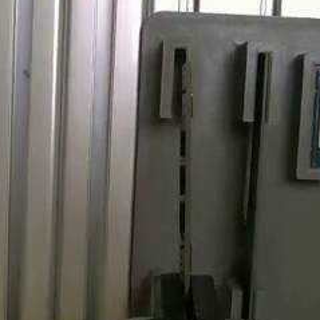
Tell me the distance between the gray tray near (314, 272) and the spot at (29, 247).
Roughly 0.140 m
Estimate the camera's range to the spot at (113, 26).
Roughly 0.256 m
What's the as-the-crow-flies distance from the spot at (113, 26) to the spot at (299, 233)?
Roughly 0.135 m
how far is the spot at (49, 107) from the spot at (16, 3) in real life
Roughly 0.054 m
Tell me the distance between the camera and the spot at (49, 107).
Roughly 0.257 m
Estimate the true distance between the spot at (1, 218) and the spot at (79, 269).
Roughly 0.046 m
